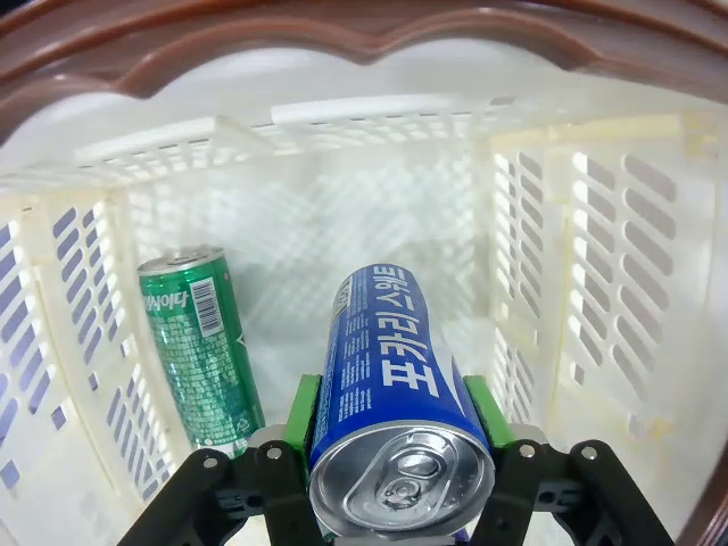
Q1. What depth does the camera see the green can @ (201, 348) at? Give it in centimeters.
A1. 20.2

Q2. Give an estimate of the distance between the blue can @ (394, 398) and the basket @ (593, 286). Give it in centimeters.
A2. 9.3

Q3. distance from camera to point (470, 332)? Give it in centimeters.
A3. 26.6

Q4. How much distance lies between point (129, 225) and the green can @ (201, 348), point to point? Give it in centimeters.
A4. 9.6

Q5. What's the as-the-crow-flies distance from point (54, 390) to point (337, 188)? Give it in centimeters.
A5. 18.6

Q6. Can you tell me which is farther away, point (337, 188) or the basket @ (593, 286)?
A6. point (337, 188)

